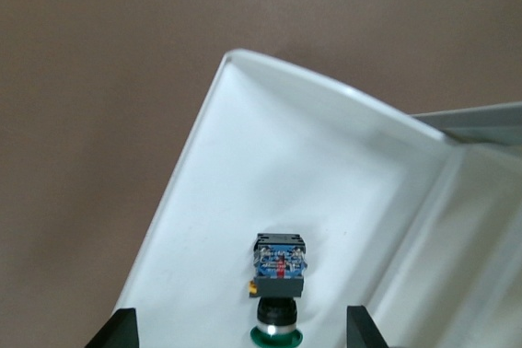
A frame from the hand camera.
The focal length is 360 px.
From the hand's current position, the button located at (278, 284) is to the right.
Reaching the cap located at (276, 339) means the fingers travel 0.8 inches to the right, 2.5 inches down and 3.5 inches forward.
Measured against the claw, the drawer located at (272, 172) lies right.
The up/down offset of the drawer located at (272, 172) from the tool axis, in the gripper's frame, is 2.2 inches up.
